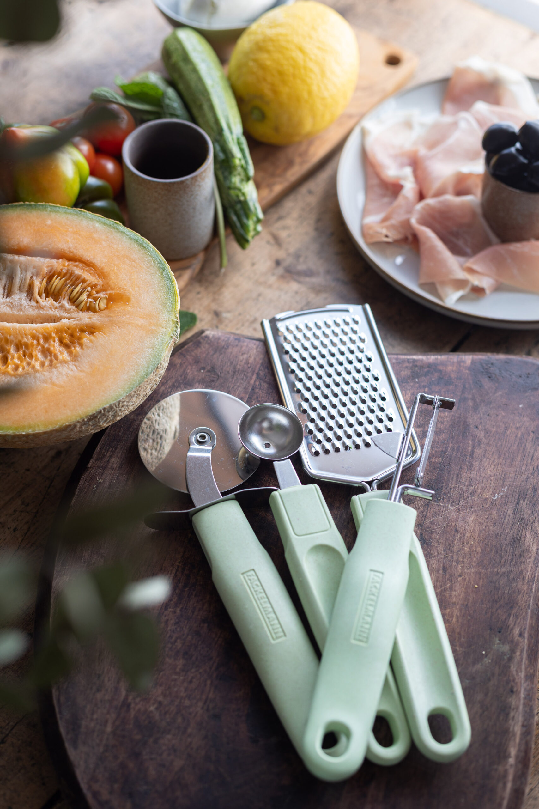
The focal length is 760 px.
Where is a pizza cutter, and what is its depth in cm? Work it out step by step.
Location: (229, 539)
Opposite edges: (174, 396), (300, 752)
Size in the image = sqrt((300 - 174)^2 + (752 - 396)^2) = 378 px
True size: about 18.2 cm
Distance = focal length * true size / size in the image = 760 * 18.2 / 378 = 36.6 cm
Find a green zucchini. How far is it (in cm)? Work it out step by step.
Location: (217, 124)
Opposite edges: (181, 29), (254, 234)
Size in the image = sqrt((254 - 181)^2 + (234 - 29)^2) = 218 px
True size: about 15.2 cm
Distance = focal length * true size / size in the image = 760 * 15.2 / 218 = 53.0 cm
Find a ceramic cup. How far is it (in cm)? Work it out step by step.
Location: (170, 186)
Opposite edges: (162, 118), (179, 257)
Size in the image = sqrt((179 - 162)^2 + (257 - 118)^2) = 140 px
True size: about 9.1 cm
Distance = focal length * true size / size in the image = 760 * 9.1 / 140 = 49.4 cm
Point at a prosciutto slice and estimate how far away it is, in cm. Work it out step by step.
Location: (451, 244)
Opposite edges: (444, 194), (457, 299)
Size in the image = sqrt((457 - 444)^2 + (299 - 194)^2) = 106 px
True size: about 7.3 cm
Distance = focal length * true size / size in the image = 760 * 7.3 / 106 = 52.3 cm
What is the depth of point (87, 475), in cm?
40.6
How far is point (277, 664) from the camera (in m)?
0.335
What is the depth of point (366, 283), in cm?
54.0
